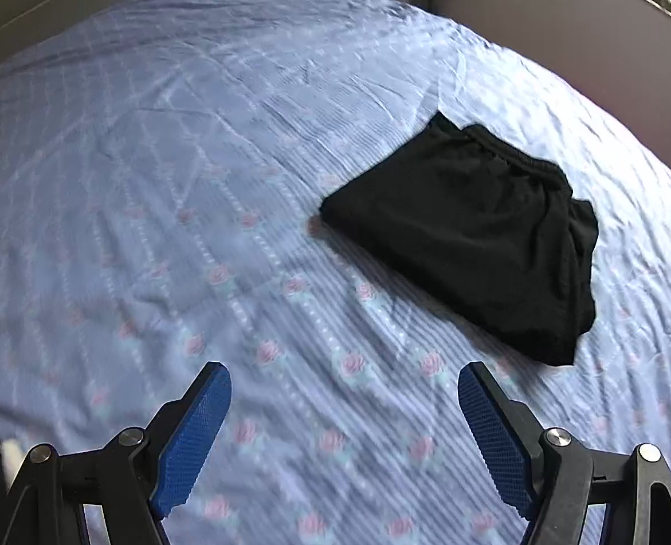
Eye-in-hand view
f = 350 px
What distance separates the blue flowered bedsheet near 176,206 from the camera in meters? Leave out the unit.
0.342
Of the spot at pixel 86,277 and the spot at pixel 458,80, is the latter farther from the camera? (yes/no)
yes
